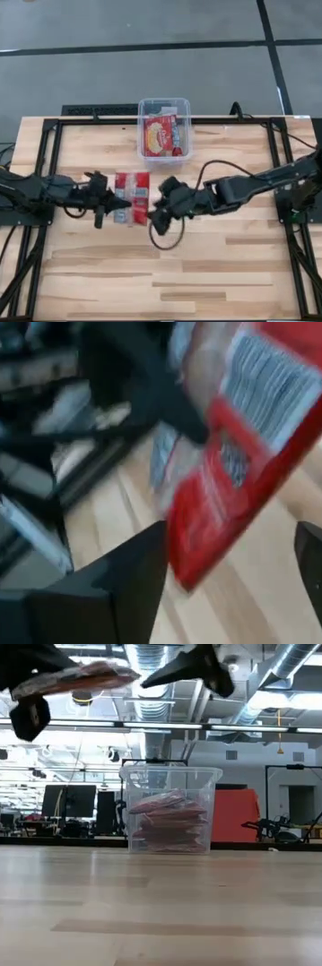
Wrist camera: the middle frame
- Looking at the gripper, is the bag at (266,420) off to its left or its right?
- Right
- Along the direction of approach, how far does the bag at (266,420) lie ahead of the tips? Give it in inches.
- 0.4 in
